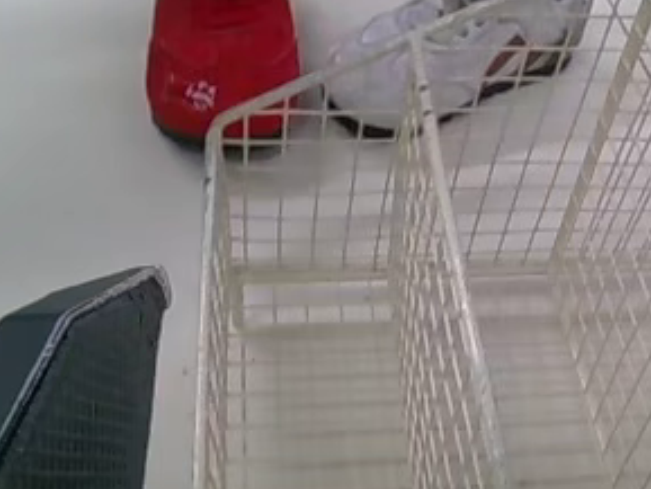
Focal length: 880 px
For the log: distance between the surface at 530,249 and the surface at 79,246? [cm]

about 20.0 cm

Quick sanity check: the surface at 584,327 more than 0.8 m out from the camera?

nope

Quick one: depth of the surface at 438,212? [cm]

about 22.7 cm

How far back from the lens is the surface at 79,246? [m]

about 0.394 m

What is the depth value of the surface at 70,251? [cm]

about 39.2 cm

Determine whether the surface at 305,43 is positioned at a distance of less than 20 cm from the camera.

nope

